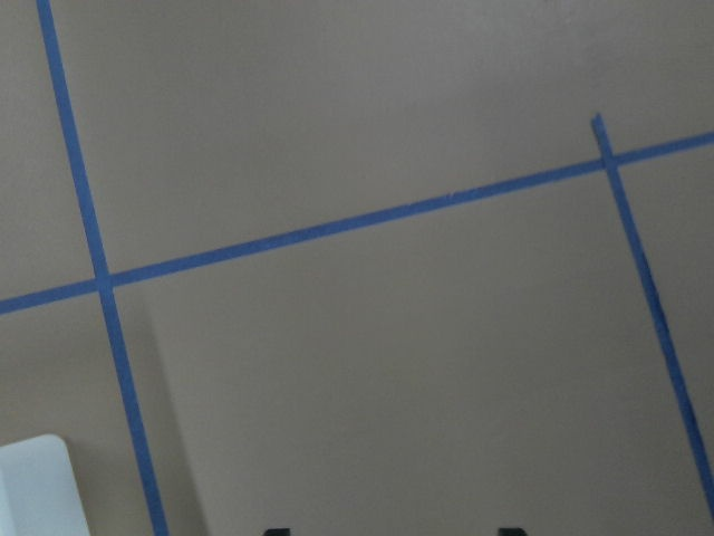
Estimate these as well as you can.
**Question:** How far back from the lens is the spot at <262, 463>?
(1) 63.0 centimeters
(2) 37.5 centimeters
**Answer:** 2

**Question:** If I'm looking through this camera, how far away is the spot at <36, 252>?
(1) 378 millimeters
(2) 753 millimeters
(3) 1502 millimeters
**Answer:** 1

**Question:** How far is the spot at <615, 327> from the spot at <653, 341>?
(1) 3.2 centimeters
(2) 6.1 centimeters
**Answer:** 1

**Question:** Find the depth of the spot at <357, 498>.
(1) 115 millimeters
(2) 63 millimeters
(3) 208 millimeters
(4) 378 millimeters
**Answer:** 4

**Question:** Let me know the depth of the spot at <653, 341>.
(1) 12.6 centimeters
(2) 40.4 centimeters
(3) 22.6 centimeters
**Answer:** 2

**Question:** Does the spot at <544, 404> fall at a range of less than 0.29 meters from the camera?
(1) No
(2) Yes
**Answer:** 1

